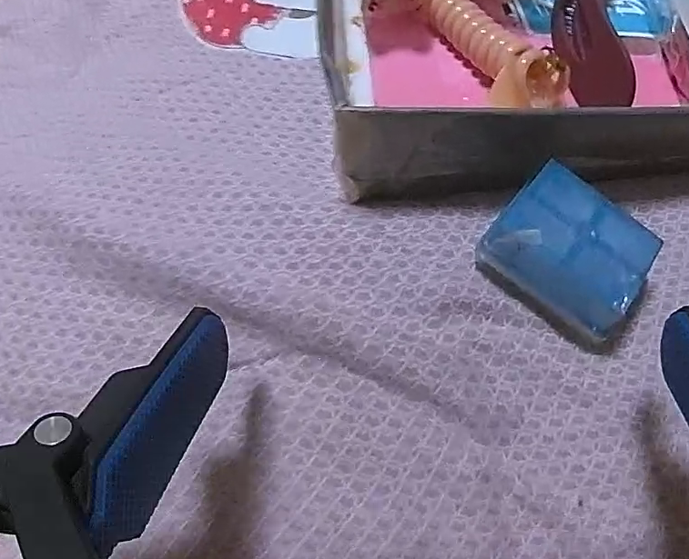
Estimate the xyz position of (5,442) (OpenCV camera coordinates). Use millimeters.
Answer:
(-100, 52, 138)

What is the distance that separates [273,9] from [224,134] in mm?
71

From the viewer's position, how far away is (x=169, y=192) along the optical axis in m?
0.171

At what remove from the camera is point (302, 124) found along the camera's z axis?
0.610 feet

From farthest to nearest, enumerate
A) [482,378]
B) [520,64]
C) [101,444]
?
1. [520,64]
2. [482,378]
3. [101,444]

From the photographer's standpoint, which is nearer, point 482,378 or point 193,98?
point 482,378

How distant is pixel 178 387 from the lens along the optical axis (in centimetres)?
9.9

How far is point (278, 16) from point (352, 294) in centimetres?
12.9

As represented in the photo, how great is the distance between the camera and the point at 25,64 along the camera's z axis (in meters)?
0.207

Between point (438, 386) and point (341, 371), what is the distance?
25 millimetres

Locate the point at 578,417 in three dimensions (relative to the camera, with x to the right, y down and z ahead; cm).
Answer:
(6.0, 3.9, 13.8)

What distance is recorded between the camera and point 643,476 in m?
0.128

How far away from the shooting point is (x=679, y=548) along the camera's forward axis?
11.7cm

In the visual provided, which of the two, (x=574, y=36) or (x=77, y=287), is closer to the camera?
(x=77, y=287)

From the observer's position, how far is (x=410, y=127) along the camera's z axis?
141 millimetres

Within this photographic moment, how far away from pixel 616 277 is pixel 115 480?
12.2cm

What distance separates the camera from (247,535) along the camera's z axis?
127 mm

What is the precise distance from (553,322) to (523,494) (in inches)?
1.96

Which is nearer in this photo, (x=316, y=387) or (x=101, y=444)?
(x=101, y=444)

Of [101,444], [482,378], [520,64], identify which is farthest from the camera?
[520,64]

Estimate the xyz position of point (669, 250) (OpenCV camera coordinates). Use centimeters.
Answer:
(10.2, -0.6, 15.6)

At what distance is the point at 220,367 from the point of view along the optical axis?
4.70 inches

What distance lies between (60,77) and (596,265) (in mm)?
211
